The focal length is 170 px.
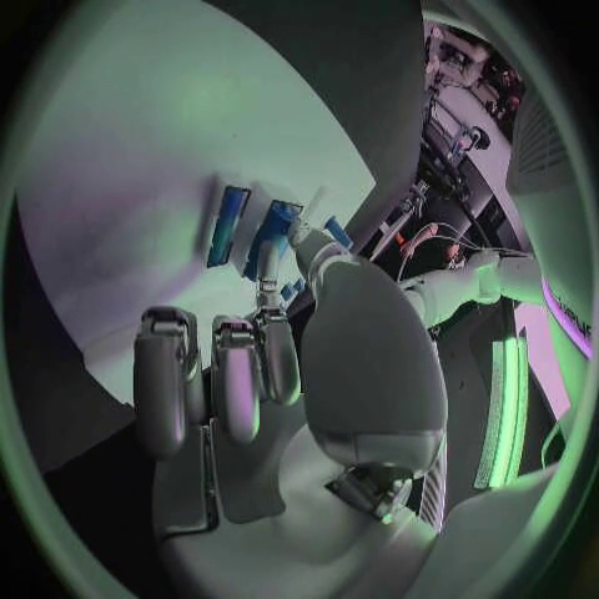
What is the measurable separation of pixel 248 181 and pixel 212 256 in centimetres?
5.1

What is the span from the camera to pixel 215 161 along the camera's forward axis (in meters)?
0.078

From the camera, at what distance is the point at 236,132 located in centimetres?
7.4

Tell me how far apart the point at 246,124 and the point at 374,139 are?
0.573 feet

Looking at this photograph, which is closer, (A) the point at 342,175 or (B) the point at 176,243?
(B) the point at 176,243

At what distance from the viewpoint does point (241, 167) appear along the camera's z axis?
9.3 cm

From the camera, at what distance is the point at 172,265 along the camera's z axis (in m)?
0.103

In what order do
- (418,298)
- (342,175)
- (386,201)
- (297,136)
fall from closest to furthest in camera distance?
1. (297,136)
2. (342,175)
3. (418,298)
4. (386,201)

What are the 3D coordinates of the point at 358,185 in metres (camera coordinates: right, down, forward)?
(0.097, -0.139, 0.223)

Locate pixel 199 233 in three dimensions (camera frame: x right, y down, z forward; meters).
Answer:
(-0.069, -0.037, 0.105)

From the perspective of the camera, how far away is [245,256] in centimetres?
13.6

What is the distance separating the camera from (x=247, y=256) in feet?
0.448

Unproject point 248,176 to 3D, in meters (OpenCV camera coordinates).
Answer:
(-0.032, -0.068, 0.102)

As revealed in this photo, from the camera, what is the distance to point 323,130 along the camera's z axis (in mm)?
111

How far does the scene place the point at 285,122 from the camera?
0.087 meters

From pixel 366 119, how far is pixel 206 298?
8.93 inches

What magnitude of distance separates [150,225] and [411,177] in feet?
2.157

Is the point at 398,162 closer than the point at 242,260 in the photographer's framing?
No

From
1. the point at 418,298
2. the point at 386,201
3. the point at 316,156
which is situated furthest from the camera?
the point at 386,201

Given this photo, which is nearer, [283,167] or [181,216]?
[181,216]

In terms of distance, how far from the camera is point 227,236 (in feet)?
0.365

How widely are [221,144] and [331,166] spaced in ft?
0.389

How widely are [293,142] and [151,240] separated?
0.365ft
